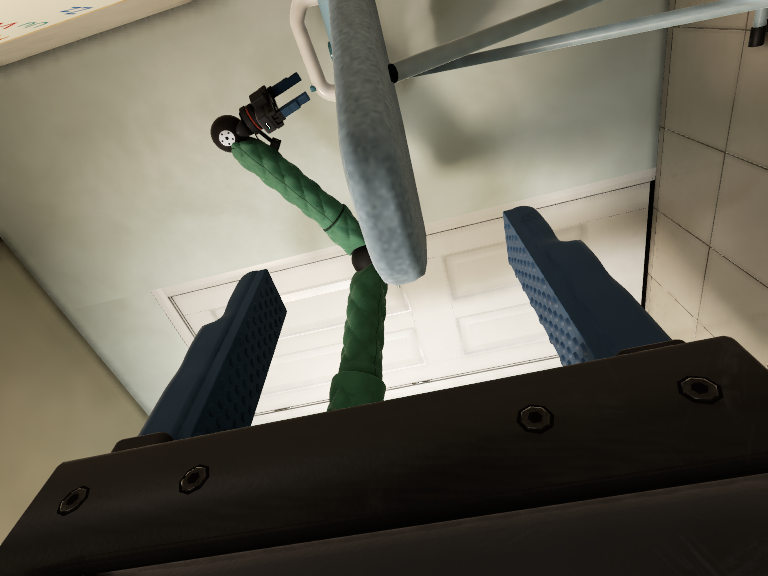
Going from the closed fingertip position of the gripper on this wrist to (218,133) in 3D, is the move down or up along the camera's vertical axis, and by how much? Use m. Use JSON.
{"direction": "up", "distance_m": 0.361}

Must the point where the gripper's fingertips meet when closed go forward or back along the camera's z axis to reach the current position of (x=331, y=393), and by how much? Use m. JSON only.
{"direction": "forward", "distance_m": 0.856}

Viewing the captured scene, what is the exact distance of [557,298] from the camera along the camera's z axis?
9.8cm

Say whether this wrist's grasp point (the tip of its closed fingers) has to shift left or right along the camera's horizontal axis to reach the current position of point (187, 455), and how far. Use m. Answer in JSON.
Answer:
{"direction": "left", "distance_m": 0.033}

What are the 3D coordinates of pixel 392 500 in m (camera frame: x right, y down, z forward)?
(0.001, 0.026, 0.053)

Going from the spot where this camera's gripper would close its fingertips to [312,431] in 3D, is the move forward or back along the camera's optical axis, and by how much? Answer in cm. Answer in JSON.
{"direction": "back", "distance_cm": 8.7}

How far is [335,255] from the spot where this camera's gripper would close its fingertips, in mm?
1599

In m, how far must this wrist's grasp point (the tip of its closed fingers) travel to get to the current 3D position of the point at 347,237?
1.061

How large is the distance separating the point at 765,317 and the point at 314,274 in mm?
1488

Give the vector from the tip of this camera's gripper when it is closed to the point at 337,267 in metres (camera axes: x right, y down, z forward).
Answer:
(-0.195, -0.077, 1.627)

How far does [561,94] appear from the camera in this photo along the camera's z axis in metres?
1.411

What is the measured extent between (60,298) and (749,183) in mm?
2481

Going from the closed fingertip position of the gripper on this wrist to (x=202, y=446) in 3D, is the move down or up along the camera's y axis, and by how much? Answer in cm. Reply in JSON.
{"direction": "down", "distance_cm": 3.4}

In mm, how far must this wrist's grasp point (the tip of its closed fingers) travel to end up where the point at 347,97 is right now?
118

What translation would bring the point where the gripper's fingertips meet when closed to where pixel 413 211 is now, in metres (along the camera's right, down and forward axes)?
(0.014, -0.031, 0.070)

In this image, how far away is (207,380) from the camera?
0.348 feet

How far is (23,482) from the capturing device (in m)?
1.559

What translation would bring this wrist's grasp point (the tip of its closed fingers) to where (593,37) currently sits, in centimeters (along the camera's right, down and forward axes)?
(35.5, -41.7, 57.3)

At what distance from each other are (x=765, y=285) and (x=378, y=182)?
1403mm

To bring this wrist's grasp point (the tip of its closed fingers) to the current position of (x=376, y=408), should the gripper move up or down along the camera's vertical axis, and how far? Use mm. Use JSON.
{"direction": "down", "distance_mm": 27}
